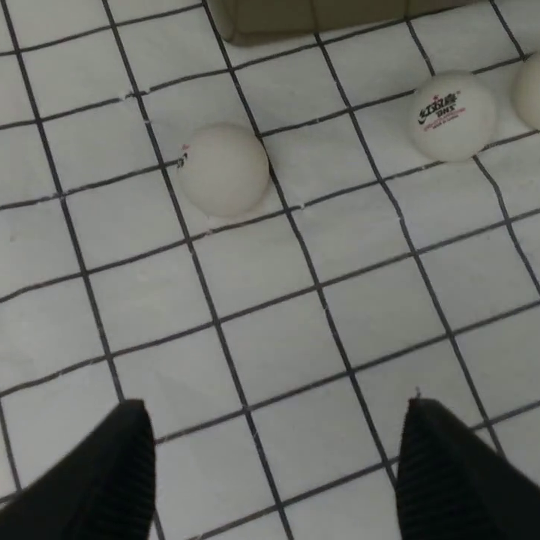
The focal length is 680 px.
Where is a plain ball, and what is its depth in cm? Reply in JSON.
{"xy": [223, 163], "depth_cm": 28.1}
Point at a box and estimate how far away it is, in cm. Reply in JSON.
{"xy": [286, 23], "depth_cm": 32.4}
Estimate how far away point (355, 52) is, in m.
0.342
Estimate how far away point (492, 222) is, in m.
0.319
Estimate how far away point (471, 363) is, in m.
0.299
